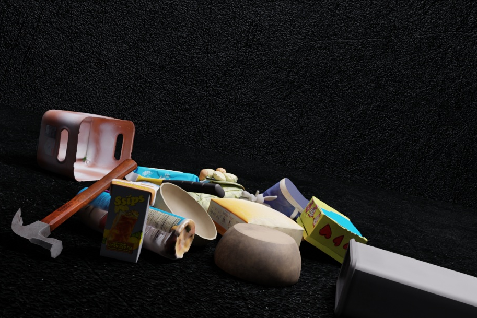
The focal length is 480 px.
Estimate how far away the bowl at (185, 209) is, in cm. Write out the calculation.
Edges: (160, 185), (215, 239)
Physical size parallel to the image plane ≈ 15.3 cm
Apparent size = √((215 − 160)² + (239 − 185)²) = 77 px
Depth = focal length × physical size ÷ apparent size = 480 × 15.3 ÷ 77 = 95.4 cm
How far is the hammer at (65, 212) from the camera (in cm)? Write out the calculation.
Edges: (135, 161), (50, 256)
Physical size parallel to the image plane ≈ 22.5 cm
Apparent size = √((135 − 50)² + (256 − 161)²) = 127 px
Depth = focal length × physical size ÷ apparent size = 480 × 22.5 ÷ 127 = 85.0 cm
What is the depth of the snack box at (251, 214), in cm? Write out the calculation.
Edges: (208, 213), (301, 227)
Physical size parallel to the image plane ≈ 21.4 cm
Apparent size = √((301 − 208)² + (227 − 213)²) = 94 px
Depth = focal length × physical size ÷ apparent size = 480 × 21.4 ÷ 94 = 109.3 cm
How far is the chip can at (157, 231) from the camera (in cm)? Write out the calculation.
Edges: (84, 207), (191, 244)
Physical size parallel to the image plane ≈ 20.7 cm
Apparent size = √((191 − 84)² + (244 − 207)²) = 113 px
Depth = focal length × physical size ÷ apparent size = 480 × 20.7 ÷ 113 = 87.9 cm
